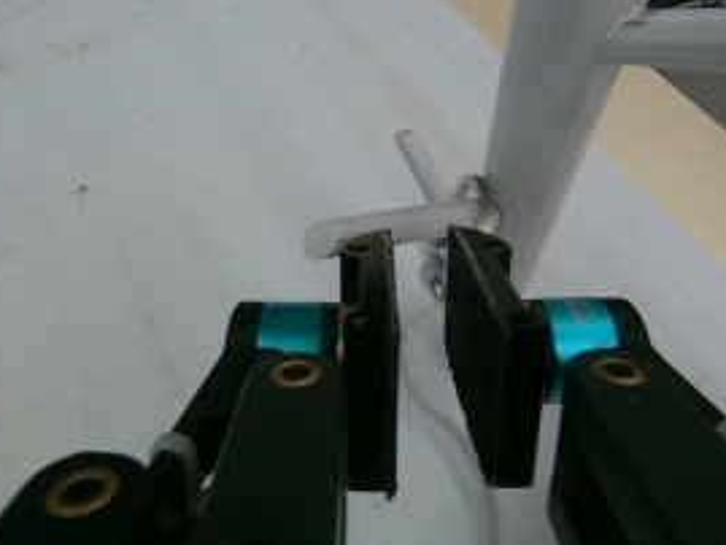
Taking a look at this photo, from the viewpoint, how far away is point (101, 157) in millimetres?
331

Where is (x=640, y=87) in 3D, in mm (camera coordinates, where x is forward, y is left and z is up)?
(346, -165, 110)

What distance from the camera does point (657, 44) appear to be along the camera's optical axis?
8.2 cm

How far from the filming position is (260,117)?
1.099ft

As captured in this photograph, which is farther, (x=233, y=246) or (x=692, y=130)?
(x=692, y=130)

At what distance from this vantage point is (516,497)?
22.2 centimetres

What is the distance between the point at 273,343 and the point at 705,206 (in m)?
0.295

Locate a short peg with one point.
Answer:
(395,222)

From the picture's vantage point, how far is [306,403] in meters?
0.066

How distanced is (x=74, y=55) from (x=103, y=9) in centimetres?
4.3

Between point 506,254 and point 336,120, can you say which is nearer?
point 506,254

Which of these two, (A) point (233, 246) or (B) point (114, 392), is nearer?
(B) point (114, 392)

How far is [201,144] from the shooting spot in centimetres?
32.9

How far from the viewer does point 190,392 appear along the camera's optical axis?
265 mm

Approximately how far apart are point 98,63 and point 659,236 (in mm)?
342

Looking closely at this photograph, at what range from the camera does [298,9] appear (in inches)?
14.75

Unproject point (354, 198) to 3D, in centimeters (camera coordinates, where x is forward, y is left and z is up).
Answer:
(30.5, 0.4, 3.9)
